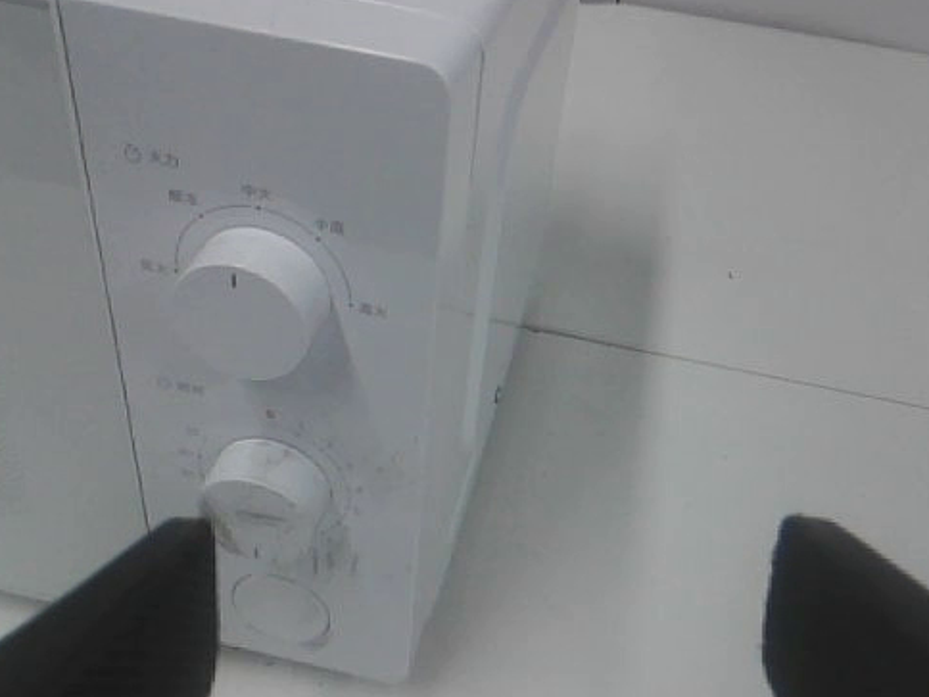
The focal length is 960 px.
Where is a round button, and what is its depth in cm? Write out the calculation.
Location: (252, 296)
Edge pixels: (192, 257), (308, 347)
Apparent size = sqrt((308 - 192)^2 + (347 - 257)^2) = 147 px
Actual size: about 3.6 cm
Depth = focal length * actual size / apparent size = 960 * 3.6 / 147 = 23.5 cm
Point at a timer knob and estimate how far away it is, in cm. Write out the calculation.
Location: (263, 490)
Edge pixels: (209, 472), (315, 526)
Apparent size = sqrt((315 - 209)^2 + (526 - 472)^2) = 119 px
Actual size: about 3.5 cm
Depth = focal length * actual size / apparent size = 960 * 3.5 / 119 = 28.2 cm
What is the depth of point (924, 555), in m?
0.454
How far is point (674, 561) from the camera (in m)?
0.435
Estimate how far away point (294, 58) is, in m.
0.219
